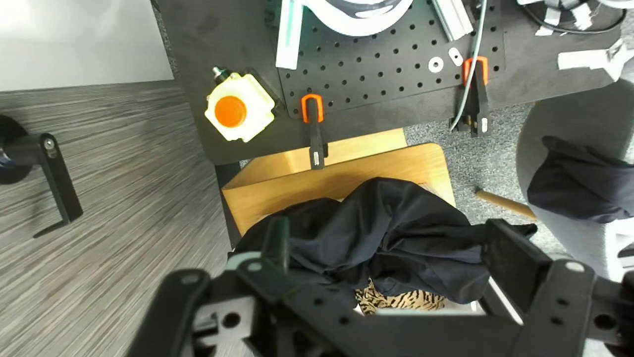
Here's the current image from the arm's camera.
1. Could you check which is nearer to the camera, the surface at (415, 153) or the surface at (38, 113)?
surface at (38, 113)
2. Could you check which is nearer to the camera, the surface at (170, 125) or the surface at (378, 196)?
surface at (378, 196)
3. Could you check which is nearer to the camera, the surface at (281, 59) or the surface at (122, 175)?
surface at (281, 59)
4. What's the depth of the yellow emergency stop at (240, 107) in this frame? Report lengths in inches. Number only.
18.4
